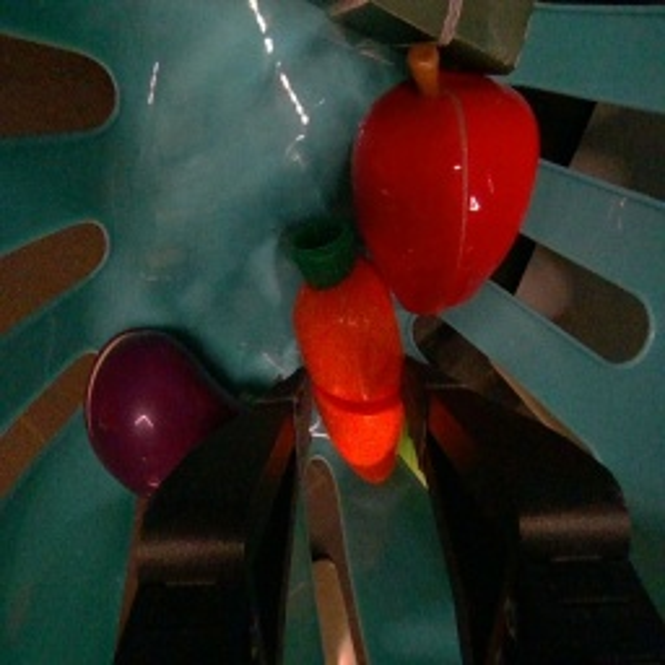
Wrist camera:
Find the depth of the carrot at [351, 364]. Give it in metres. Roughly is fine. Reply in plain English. I'd say 0.13 metres.
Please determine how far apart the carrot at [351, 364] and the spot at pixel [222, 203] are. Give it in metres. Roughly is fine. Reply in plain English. About 0.06 metres.
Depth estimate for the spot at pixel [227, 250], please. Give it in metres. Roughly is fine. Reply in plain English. 0.14 metres.
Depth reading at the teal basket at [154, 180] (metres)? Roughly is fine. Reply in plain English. Looks like 0.13 metres.
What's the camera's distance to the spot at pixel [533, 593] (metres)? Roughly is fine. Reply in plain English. Maybe 0.07 metres.
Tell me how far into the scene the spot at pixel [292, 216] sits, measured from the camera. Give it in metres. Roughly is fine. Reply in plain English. About 0.14 metres.
